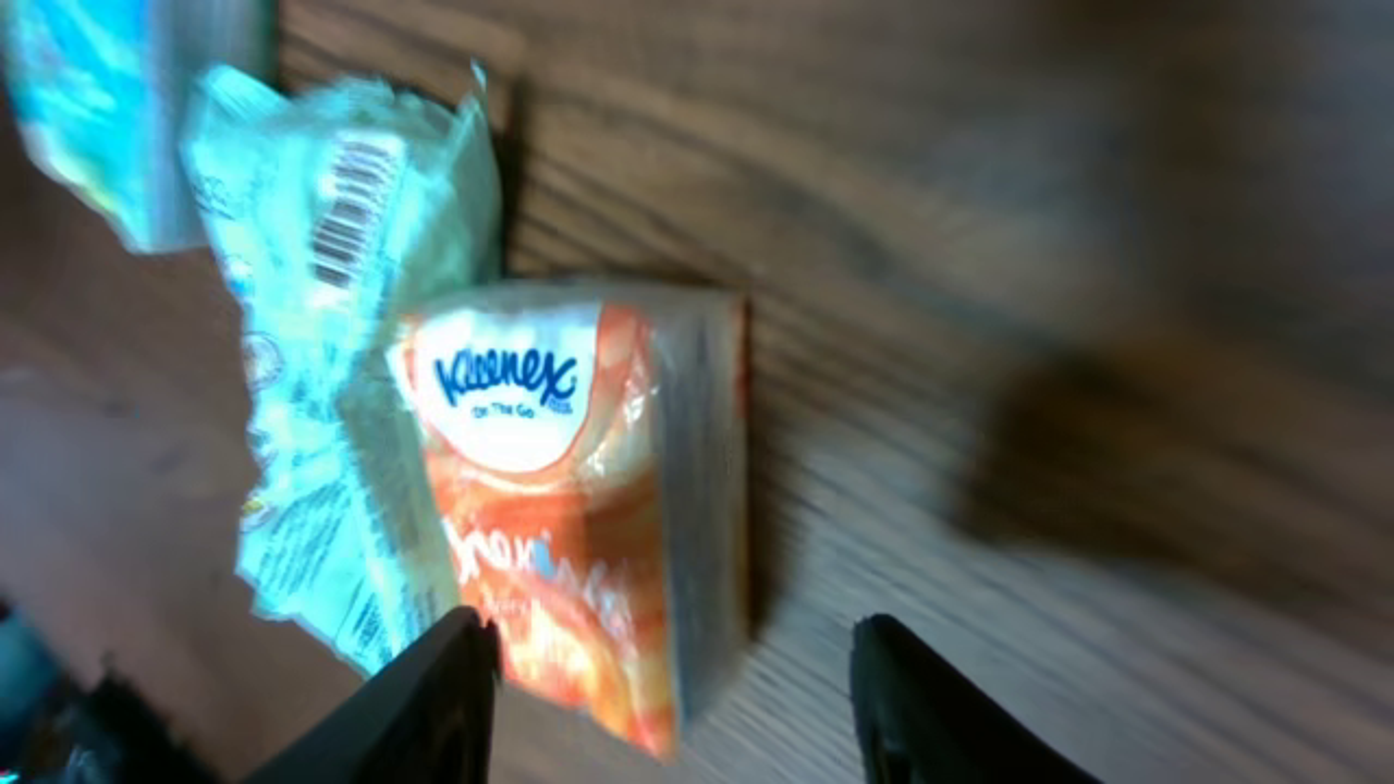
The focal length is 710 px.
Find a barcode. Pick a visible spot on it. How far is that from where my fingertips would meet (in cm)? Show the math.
Where the fingertips would meet: pixel (688, 648), depth: about 9.5 cm
Barcode: pixel (364, 166), depth: about 11.3 cm
Forward = object depth - fingertip depth = 11.3 - 9.5 = 1.8 cm
Right of the fingertips: about -5.2 cm
Down from the fingertips: about -7.1 cm
Straight-line distance = sqrt(forward^2 + right^2 + down^2) = sqrt(1.8^2 + (-5.2)^2 + (-7.1)^2) = 9.0 cm
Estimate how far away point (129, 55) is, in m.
0.131
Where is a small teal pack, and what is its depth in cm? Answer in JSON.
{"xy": [109, 55], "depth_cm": 13.2}
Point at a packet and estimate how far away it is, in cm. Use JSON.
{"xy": [569, 382], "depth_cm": 9.7}
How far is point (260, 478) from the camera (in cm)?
21.9
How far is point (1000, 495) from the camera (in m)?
0.101
